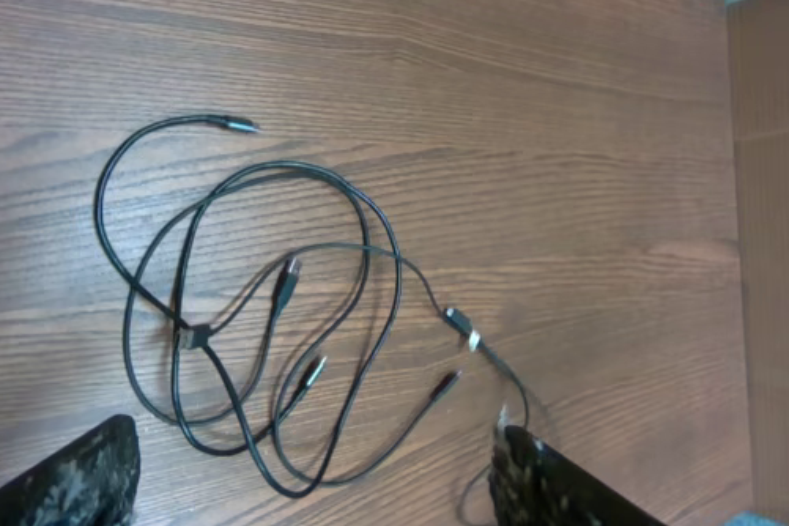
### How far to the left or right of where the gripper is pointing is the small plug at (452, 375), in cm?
Should be 12.8 cm right.

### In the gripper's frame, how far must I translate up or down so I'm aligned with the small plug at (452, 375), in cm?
Shift 24.8 cm down.

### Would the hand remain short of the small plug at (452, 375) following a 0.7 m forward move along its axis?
Nope.

